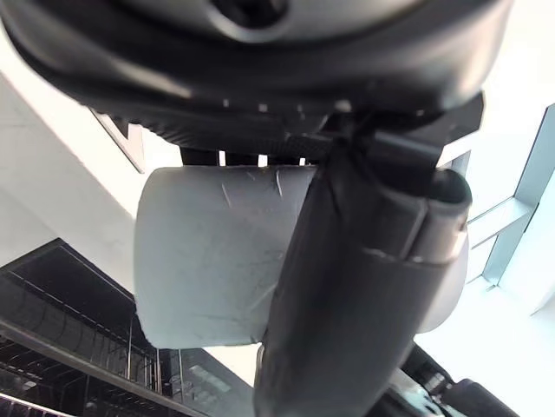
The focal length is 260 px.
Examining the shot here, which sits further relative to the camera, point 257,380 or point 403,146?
point 257,380

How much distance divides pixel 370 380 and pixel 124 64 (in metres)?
0.080

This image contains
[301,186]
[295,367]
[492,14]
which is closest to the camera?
[492,14]

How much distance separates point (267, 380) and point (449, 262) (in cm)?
5.7

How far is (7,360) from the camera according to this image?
241mm

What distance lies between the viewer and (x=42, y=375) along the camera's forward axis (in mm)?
266

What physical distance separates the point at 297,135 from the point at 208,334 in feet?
0.224

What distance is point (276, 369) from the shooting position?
70 millimetres

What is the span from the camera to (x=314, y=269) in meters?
0.056

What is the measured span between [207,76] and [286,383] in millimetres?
71

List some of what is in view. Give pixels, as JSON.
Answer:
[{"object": "wall", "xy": [43, 182]}]

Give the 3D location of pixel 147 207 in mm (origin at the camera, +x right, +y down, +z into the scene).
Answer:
(-46, -4, 86)

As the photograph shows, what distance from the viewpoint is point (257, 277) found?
8.1 cm

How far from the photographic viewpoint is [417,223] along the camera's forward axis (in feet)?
0.150

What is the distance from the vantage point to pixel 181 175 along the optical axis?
0.090 m

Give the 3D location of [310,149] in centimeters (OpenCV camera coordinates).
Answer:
(0.6, -1.9, 7.3)

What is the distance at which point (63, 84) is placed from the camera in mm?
46

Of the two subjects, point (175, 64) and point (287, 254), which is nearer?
point (175, 64)
